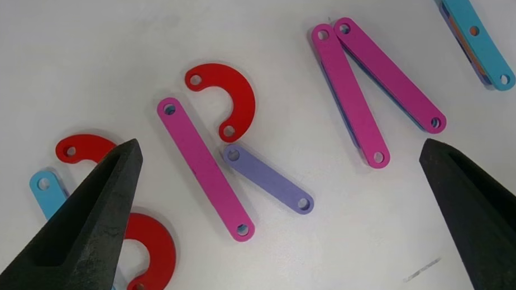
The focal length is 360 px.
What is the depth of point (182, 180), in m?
0.30
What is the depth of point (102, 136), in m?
0.29
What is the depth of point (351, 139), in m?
0.31
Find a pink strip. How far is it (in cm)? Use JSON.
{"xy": [173, 116], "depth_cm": 28.6}
